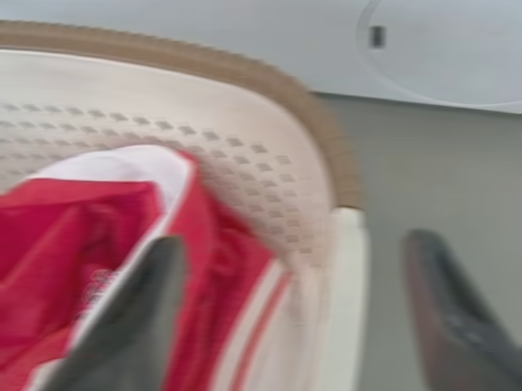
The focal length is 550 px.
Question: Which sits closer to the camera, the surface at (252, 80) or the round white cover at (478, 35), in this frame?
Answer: The surface at (252, 80)

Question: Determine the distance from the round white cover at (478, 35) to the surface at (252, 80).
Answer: 124 millimetres

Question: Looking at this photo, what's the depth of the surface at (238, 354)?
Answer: 243 millimetres

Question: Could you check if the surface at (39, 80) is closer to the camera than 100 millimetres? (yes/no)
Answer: No

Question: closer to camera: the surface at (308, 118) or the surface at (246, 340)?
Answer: The surface at (308, 118)

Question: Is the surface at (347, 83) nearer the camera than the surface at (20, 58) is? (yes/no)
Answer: No

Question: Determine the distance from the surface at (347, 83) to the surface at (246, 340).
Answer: 166 millimetres

